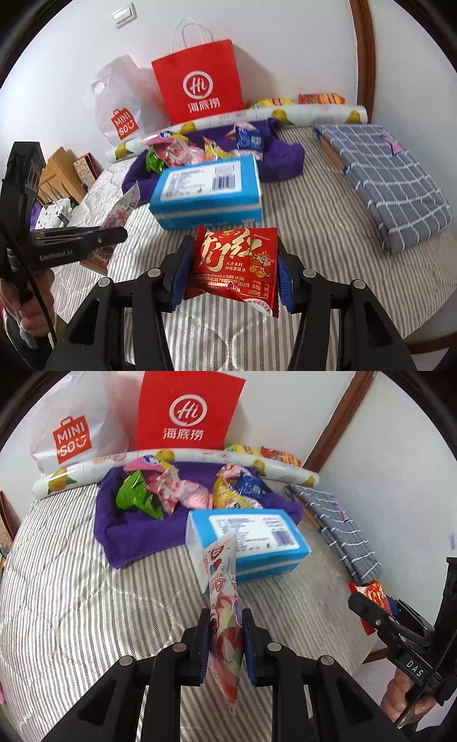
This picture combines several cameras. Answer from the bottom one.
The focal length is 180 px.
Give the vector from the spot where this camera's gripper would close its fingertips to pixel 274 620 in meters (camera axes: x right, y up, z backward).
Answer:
(0.064, -0.031, -0.085)

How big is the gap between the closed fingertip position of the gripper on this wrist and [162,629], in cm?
8.3

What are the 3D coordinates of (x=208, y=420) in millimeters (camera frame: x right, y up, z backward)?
(-39, 346, -297)

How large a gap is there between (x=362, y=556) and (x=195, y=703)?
48.4cm

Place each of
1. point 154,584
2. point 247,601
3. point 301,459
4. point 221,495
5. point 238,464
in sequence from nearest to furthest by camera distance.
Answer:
point 154,584
point 247,601
point 221,495
point 238,464
point 301,459

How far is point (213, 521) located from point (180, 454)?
239 millimetres

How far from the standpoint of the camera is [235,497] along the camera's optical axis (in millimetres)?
268

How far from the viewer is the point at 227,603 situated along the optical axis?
107mm

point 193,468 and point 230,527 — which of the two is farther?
point 193,468

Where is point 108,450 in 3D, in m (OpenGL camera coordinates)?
(-0.255, 0.260, -0.252)

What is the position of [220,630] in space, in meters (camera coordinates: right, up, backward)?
(-0.003, -0.036, -0.098)

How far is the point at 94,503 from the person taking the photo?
24.3cm

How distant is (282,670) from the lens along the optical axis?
61 mm

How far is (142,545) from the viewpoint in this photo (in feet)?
0.657

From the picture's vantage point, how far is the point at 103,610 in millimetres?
161

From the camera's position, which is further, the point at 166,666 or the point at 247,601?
the point at 247,601

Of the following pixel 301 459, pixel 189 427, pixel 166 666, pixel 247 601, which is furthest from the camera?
pixel 301 459

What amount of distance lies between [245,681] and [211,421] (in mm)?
493

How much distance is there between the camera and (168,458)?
0.996 feet

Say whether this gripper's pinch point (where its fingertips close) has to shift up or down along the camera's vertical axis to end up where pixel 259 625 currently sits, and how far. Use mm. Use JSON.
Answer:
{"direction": "down", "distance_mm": 34}

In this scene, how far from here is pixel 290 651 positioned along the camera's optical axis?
73 millimetres

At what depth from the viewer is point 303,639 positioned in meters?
0.210

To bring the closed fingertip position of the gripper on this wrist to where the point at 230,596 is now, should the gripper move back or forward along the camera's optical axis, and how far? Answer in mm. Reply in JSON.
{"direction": "back", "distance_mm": 21}

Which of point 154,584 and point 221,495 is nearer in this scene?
point 154,584

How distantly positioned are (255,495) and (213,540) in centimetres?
20.5

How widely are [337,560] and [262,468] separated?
30.5 centimetres

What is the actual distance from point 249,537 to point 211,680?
16.5 centimetres
